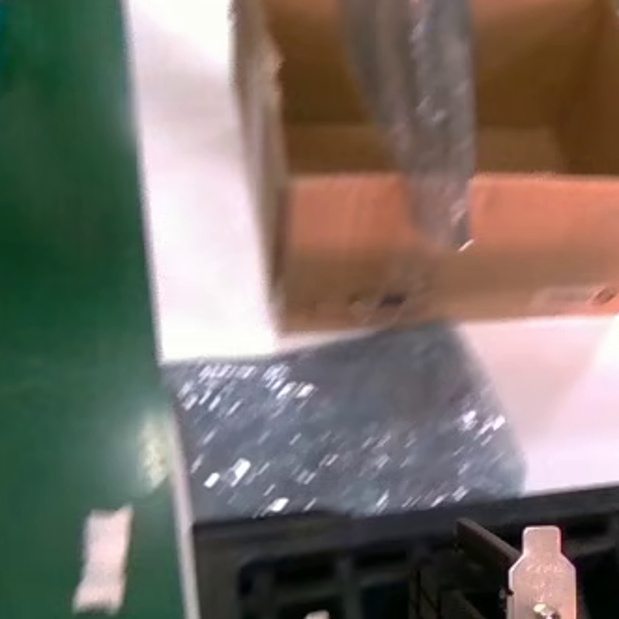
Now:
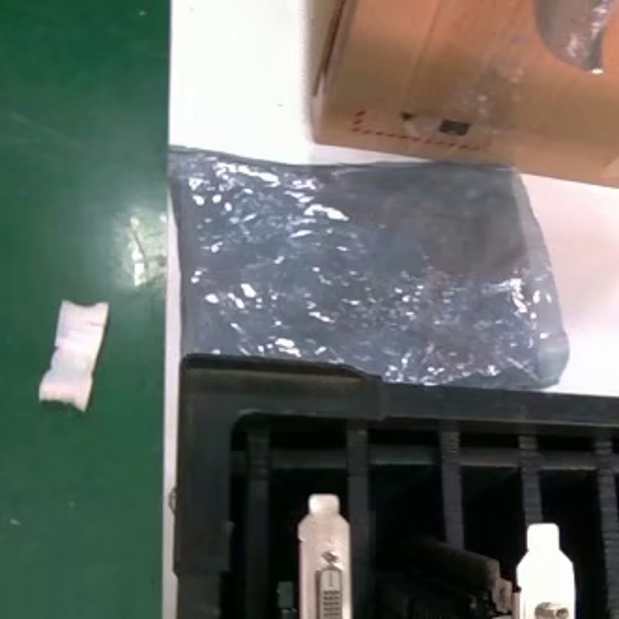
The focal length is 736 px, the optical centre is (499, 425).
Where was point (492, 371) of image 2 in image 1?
[459, 494]
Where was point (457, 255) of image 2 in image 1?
[414, 402]
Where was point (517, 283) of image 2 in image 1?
[469, 416]
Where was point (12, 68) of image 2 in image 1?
[23, 320]
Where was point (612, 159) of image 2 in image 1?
[533, 297]
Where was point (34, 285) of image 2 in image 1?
[60, 505]
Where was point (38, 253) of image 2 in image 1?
[61, 474]
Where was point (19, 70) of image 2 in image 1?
[30, 320]
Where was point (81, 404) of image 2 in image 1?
[115, 605]
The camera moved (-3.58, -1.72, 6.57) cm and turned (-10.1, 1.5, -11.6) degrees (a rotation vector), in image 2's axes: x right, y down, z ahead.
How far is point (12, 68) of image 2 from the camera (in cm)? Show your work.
Same point in image 1: (23, 320)
Lens distortion: too large to triangulate
Depth by eye ≈ 106.7 cm
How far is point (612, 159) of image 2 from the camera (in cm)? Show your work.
Same point in image 1: (533, 297)
Lens distortion: small
Corrected for the turn = (533, 297) rotated by (10.1, -1.5, 11.6) degrees = (555, 167)
Disparity in x = 555 - 612 = -57 px
Pixels from centre = 555 - 499 = 56 px
Depth = (focal length * move right - pixels from centre * move ahead) / disparity = (736 * (-3.58) - 56 * 6.57) / (-57) = (-2634.88 - 367.92) / (-57) = -3002.8 / (-57) = 52.7 cm
